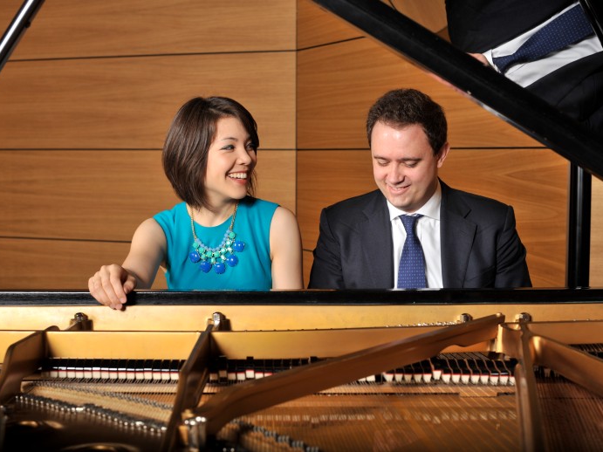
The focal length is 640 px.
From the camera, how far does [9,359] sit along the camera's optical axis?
3.82 ft

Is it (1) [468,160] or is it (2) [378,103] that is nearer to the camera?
(2) [378,103]

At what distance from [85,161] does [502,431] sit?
13.0 ft

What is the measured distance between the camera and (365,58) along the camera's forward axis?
153 inches

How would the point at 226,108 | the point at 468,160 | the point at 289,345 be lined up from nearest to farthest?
the point at 289,345 < the point at 226,108 < the point at 468,160

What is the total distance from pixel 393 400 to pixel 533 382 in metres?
0.29

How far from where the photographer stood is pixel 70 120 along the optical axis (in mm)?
4500

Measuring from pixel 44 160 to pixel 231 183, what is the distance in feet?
9.54

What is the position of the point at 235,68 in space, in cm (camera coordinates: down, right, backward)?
(-103, -43, -420)

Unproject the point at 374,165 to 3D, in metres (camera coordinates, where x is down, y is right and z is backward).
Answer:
(-0.22, 0.27, -2.30)

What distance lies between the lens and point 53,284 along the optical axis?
4.67 m

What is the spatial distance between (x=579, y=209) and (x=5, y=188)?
3.89m

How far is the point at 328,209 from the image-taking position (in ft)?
7.87

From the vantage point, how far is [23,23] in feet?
4.97

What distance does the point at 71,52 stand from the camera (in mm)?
4448

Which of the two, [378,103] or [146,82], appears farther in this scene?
[146,82]

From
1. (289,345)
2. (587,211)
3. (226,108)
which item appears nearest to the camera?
(289,345)

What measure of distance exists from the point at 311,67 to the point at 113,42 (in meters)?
1.39

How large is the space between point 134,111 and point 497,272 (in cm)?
297

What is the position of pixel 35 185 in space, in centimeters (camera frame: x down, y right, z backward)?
(-29, -191, -462)

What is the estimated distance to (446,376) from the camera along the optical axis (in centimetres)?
129

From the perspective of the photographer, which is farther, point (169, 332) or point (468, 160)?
point (468, 160)

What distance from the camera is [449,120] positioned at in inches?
139
